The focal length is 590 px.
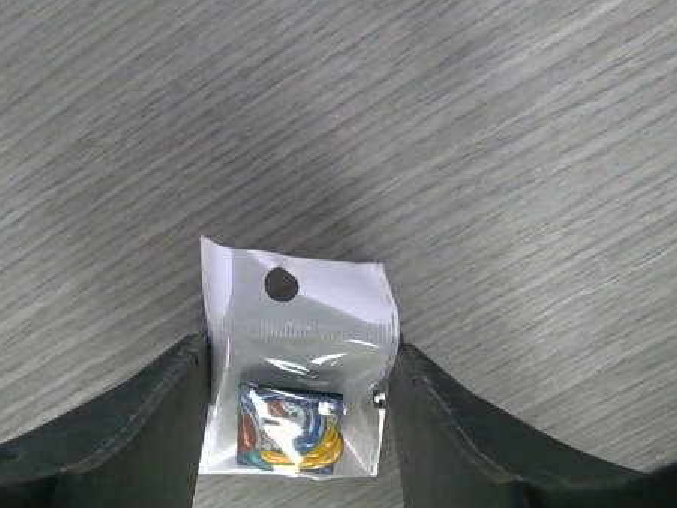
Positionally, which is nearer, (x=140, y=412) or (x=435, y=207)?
(x=140, y=412)

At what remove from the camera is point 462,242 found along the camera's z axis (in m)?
0.15

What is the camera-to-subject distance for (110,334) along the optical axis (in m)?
0.15

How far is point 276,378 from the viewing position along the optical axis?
14.0 centimetres

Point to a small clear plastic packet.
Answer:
[295,313]

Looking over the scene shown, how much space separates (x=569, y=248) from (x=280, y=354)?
77 mm

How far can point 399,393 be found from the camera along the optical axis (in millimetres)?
127

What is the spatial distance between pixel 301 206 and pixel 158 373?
0.181ft

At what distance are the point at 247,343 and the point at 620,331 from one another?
96 millimetres

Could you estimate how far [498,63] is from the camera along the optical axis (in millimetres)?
142

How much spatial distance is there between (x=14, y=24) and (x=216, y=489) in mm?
130

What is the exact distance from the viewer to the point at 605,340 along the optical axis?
0.15 meters

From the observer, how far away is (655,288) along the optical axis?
153 mm

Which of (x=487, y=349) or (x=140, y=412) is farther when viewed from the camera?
(x=487, y=349)

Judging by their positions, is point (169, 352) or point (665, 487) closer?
point (665, 487)

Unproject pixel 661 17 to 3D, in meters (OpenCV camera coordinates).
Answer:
(0.074, -0.055, 0.141)

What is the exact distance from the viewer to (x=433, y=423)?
0.306 feet

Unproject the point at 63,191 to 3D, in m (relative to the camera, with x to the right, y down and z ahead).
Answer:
(-0.069, -0.016, 0.144)
